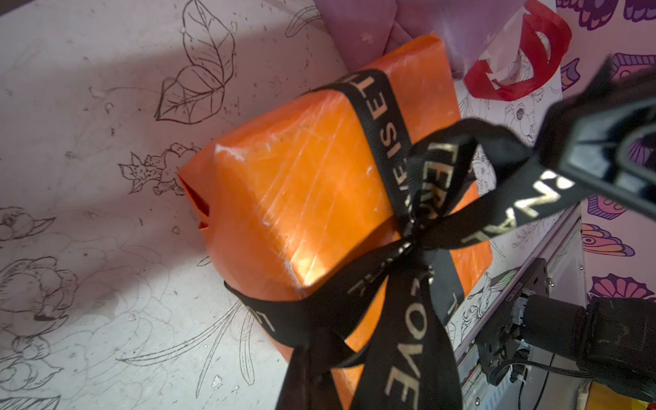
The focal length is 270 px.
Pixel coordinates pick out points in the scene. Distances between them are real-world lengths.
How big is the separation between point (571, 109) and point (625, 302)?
36.7 centimetres

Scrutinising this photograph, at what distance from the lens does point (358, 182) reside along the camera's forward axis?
107 millimetres

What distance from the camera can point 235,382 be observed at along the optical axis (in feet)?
0.529

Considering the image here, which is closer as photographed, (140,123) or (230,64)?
(140,123)

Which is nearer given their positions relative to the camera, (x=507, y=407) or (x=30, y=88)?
(x=30, y=88)

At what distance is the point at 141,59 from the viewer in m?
0.130

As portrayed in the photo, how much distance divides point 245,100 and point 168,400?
0.549ft

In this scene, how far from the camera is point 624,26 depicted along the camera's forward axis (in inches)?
17.21

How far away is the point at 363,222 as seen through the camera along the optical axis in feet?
0.359

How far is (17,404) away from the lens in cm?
10.4

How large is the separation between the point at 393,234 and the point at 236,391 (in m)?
0.137

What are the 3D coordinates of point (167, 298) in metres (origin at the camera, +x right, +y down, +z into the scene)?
(-0.088, 0.048, 0.138)

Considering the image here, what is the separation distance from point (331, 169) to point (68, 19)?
13.5cm

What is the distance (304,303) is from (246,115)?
0.381 feet

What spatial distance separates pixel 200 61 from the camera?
5.74 inches

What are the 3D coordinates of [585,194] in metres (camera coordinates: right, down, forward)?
(0.077, -0.003, 0.085)

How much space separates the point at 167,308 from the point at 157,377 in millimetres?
35

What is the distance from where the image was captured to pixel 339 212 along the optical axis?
0.334 feet

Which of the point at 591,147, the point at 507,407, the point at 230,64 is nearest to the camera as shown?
the point at 591,147

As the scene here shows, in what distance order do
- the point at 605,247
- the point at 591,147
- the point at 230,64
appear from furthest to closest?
the point at 605,247 > the point at 230,64 > the point at 591,147

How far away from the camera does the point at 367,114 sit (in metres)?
0.107

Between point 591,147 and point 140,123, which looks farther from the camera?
point 140,123

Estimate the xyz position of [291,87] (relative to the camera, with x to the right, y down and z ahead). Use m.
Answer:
(-0.026, -0.074, 0.180)
